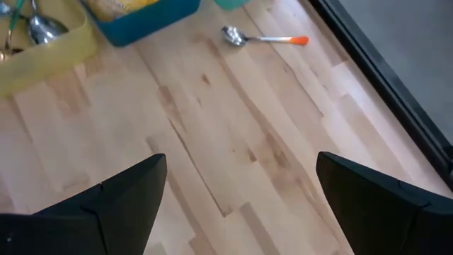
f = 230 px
lateral correction for the orange handle: right
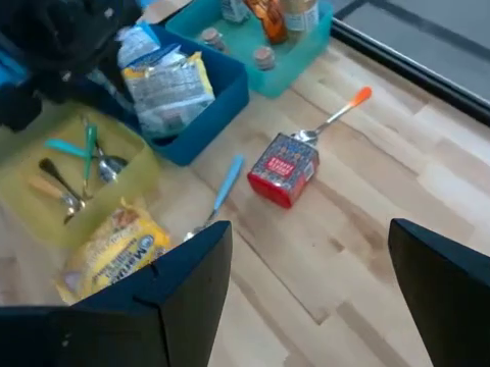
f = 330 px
lateral correction for the small red carton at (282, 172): left
